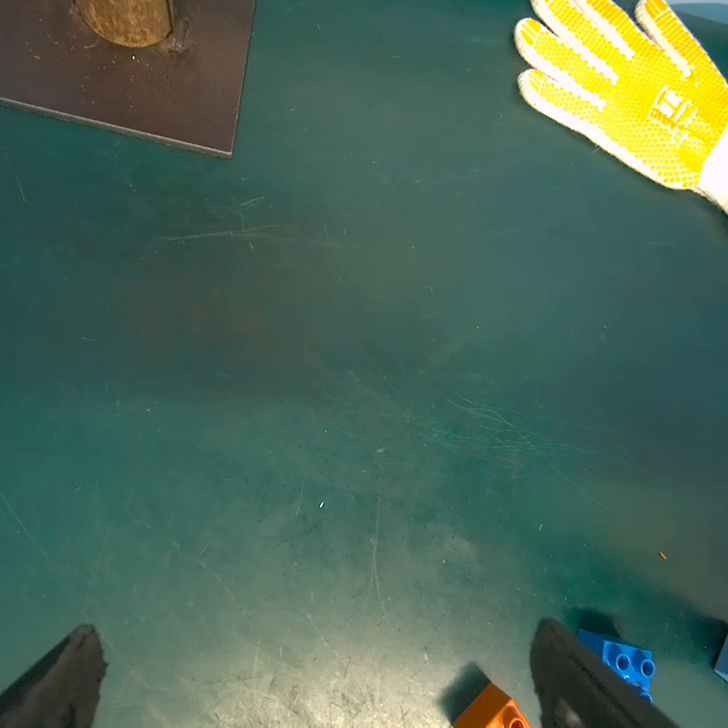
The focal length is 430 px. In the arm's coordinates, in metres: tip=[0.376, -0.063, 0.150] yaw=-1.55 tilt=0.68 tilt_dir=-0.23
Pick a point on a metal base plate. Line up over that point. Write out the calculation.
Metal base plate: at (164, 92)
Where the gripper would land: (267, 525)
Offset right in the image ~ -0.064 m
Offset up in the image ~ 0.234 m
Image right, in the arm's axes = (cos(yaw), sin(yaw)) = (cos(-1.55), sin(-1.55)) = (0.021, -1.000)
Image up, in the arm's axes = (-sin(yaw), cos(yaw)) = (1.000, 0.021)
Move = offset right * image right + offset up * image up = -0.064 * (0.021, -1.000) + 0.234 * (1.000, 0.021) = (0.233, 0.069) m
New position = tip + move = (0.376, -0.063) + (0.233, 0.069) = (0.609, 0.006) m
Length of the move = sqrt(0.233**2 + 0.069**2) = 0.243 m
Lined up to begin with (within 0.02 m)? 0.243 >= 0.02, so no
